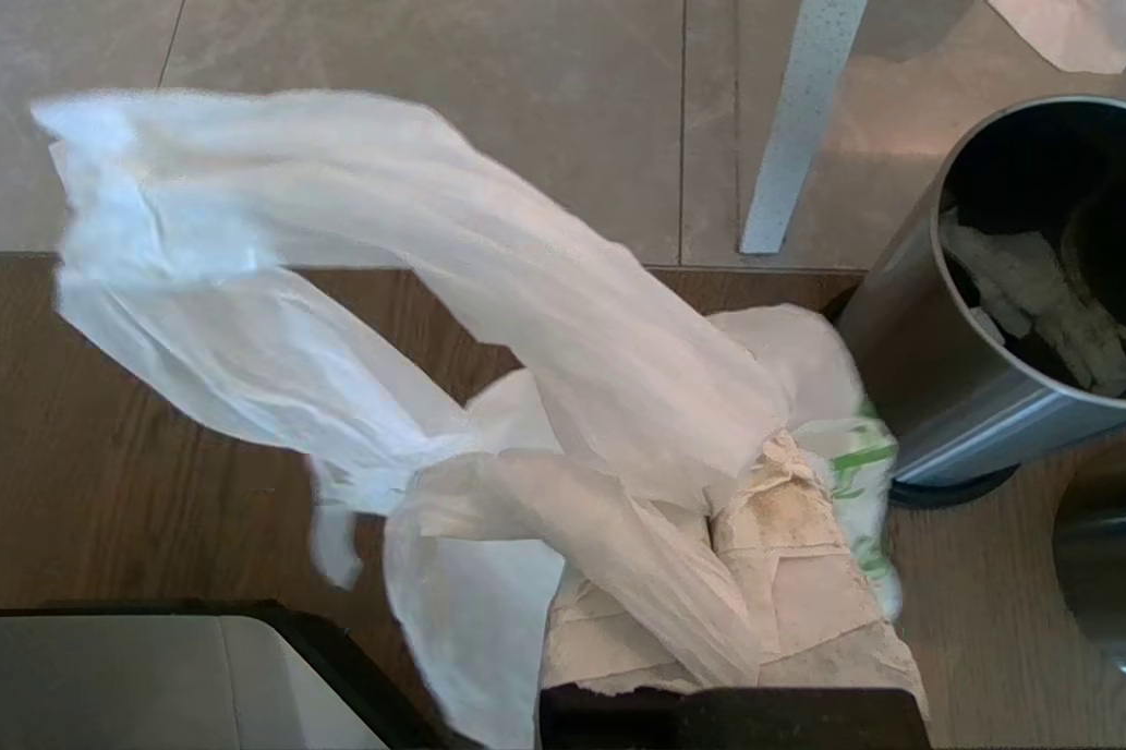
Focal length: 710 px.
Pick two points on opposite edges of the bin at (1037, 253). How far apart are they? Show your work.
Real span ≈ 19.9 cm
Edge pixels: (982, 122), (1110, 427)
Span in the image = √((1110 − 982)² + (427 − 122)²) = 331 px
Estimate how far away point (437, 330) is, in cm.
71.6
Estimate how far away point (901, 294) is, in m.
0.457
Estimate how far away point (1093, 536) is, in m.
0.604
